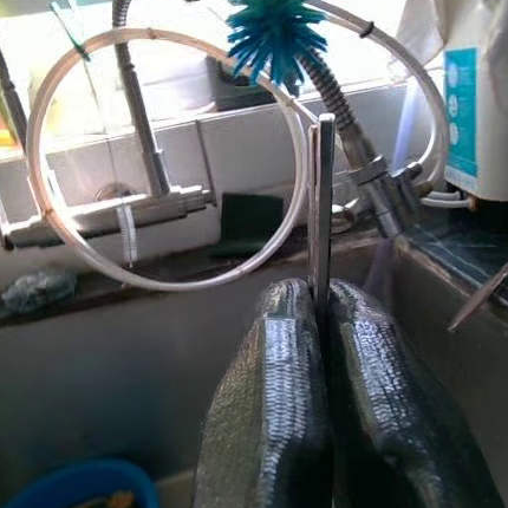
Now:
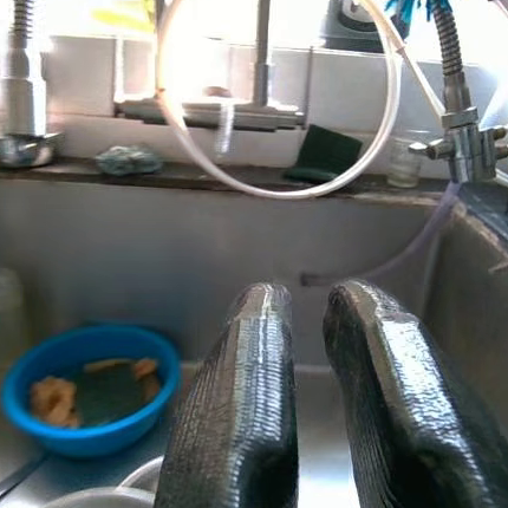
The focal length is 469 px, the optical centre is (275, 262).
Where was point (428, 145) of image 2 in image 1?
[344, 208]
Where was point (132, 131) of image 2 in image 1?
[36, 255]
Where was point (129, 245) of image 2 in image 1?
[65, 378]
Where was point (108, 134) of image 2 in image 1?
[10, 264]
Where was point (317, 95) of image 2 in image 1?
[219, 163]
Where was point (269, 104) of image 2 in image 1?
[171, 190]
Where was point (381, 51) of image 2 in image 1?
[272, 101]
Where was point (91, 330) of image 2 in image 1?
[51, 479]
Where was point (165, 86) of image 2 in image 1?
[51, 206]
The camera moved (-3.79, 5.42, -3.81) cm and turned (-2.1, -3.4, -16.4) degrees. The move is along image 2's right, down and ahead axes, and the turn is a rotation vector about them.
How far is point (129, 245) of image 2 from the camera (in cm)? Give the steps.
In image 1: (65, 378)
Lens distortion: small
With the camera's turn undone = (65, 378) rotated by (2.1, 3.4, 16.4) degrees = (78, 300)
Shift in y = 300 − 245 = 55 px
Pixels from centre = 300 − 262 = 38 px
Depth = (focal length × move down − pixels from centre × move ahead) / shift = (469 × 5.42 − 38 × (-3.81)) / 55 = (2541.98 − (-144.78)) / 55 = 2686.76 / 55 = 48.9 cm
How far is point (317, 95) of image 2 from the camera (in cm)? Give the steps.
In image 1: (219, 163)
Lens distortion: small
With the camera's turn undone = (219, 163) rotated by (2.1, 3.4, 16.4) degrees = (279, 138)
Shift in y = 138 − 95 = 43 px
Pixels from centre = 138 − 262 = -124 px
Depth = (focal length × move down − pixels from centre × move ahead) / shift = (469 × 5.42 − (-124) × (-3.81)) / 43 = (2541.98 − 472.44) / 43 = 2069.54 / 43 = 48.1 cm
